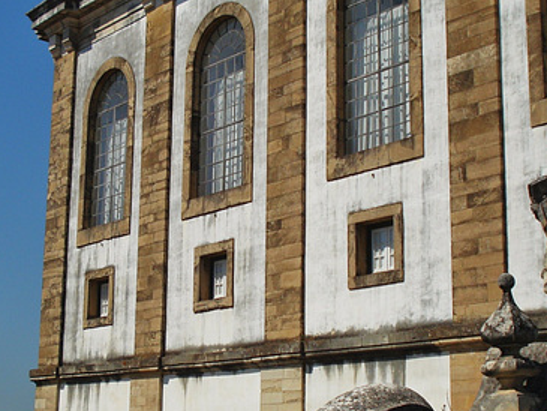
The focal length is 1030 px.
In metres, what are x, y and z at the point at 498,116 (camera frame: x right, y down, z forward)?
(3.21, -1.27, 14.79)

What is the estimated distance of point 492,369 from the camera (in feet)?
21.0

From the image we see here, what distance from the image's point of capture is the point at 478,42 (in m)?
15.3

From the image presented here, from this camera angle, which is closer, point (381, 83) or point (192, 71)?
point (381, 83)

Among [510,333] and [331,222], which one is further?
[331,222]

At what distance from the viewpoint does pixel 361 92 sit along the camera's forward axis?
56.9ft

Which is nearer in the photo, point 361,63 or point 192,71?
point 361,63

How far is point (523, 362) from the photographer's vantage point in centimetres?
646

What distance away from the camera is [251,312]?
1814 cm

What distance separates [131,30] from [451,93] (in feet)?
32.2

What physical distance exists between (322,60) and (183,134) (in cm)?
401

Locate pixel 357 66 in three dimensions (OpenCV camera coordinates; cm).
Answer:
(143, -236, 1758)

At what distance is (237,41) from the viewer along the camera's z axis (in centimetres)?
2018

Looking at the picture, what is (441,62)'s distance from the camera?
15872 millimetres

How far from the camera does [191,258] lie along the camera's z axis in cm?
1966

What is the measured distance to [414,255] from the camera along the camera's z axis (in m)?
15.6

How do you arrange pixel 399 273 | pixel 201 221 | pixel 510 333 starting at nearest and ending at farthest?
pixel 510 333
pixel 399 273
pixel 201 221

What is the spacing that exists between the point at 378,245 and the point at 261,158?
3.25 m

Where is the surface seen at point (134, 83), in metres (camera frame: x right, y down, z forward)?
(-3.06, -2.68, 22.51)

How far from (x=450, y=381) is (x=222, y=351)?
5.10 m

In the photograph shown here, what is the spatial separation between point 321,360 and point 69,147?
9902mm

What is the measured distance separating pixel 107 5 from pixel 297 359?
1093 centimetres

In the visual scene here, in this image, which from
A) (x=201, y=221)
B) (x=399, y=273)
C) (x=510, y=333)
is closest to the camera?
(x=510, y=333)
